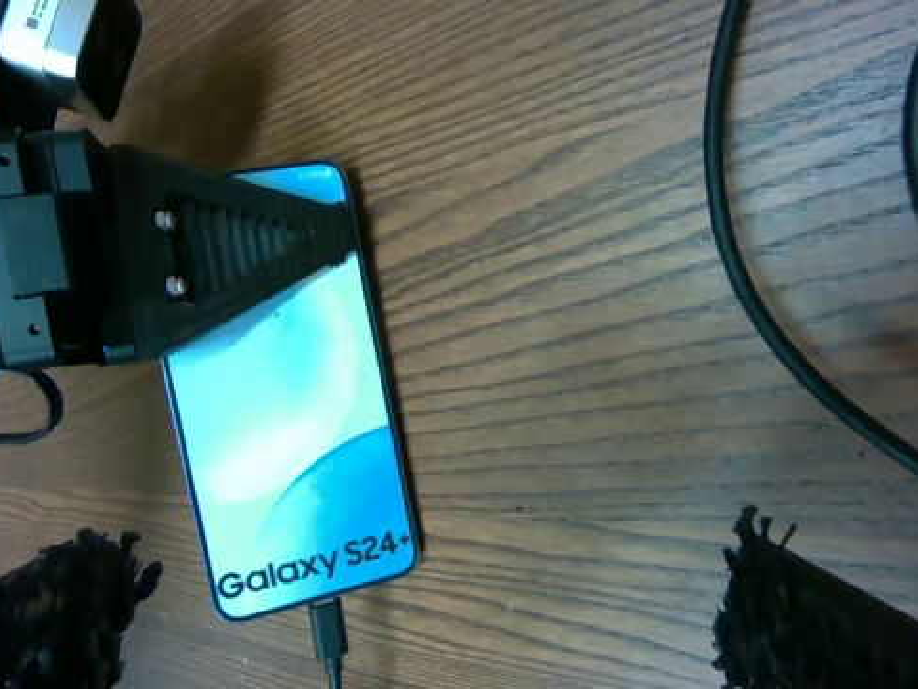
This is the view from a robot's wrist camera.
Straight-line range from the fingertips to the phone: 0.149 meters.
